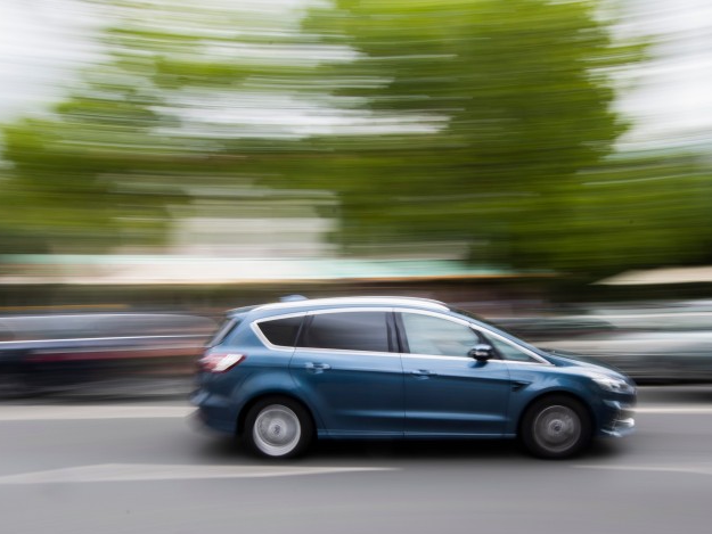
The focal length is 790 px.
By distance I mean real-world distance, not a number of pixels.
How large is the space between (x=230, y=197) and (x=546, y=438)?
13739 mm

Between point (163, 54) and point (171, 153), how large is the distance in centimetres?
218

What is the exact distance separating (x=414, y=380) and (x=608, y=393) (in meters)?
1.63

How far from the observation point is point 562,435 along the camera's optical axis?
6.50 meters

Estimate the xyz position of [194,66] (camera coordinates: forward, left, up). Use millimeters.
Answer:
(17533, 3553, 4420)

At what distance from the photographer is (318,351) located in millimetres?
6710

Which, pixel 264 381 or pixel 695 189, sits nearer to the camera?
pixel 264 381

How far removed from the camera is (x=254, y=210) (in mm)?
19420

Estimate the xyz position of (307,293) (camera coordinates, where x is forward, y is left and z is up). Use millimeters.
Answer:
(20389, 1244, -668)

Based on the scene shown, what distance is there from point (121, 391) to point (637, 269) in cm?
1245

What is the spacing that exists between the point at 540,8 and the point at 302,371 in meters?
12.9

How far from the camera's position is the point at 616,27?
55.8 ft

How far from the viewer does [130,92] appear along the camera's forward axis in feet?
57.9

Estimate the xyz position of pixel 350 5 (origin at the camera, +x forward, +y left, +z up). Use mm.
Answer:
(17232, 125, 5766)

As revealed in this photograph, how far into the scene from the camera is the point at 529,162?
17.4 m

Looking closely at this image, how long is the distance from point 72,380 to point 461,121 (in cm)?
1033

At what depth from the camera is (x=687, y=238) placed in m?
17.8

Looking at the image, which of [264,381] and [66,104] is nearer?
[264,381]

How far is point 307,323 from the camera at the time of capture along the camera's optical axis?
269 inches

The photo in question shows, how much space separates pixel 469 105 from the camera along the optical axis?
1724 cm
